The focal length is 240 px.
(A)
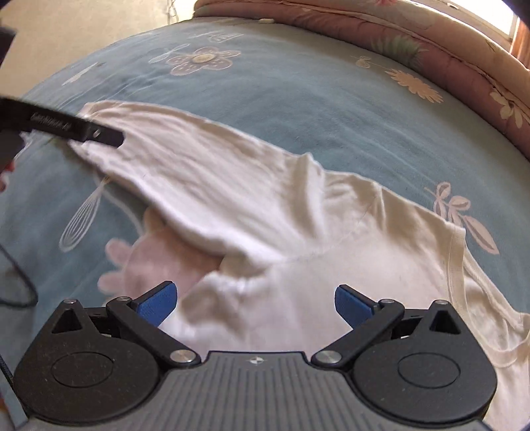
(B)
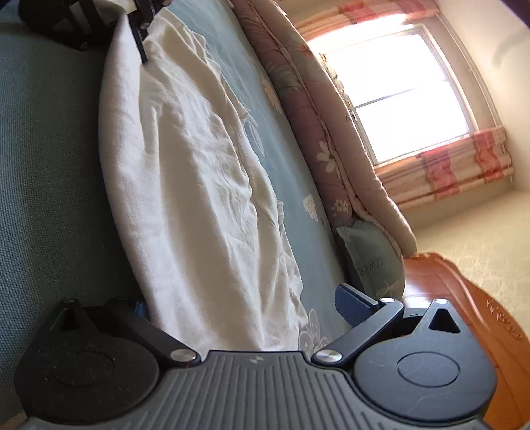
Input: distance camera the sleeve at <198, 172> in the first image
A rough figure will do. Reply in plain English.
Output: I'd estimate 24 cm.
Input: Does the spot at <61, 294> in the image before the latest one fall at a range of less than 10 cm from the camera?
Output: no
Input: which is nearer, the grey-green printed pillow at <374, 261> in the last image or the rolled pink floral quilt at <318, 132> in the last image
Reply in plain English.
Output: That's the grey-green printed pillow.
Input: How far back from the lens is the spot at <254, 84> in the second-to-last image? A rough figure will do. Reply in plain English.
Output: Depth: 35 cm.
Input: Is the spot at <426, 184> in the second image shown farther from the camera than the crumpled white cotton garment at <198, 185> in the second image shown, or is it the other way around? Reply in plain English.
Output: the spot at <426, 184> in the second image shown
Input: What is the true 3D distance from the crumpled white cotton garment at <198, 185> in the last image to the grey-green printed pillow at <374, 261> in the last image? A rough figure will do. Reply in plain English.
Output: That's roughly 68 cm.
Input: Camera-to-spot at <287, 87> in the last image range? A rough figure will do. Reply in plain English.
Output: It's roughly 80 cm from the lens.
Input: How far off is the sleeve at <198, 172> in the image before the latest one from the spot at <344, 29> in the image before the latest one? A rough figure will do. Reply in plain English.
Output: My estimate is 71 cm.
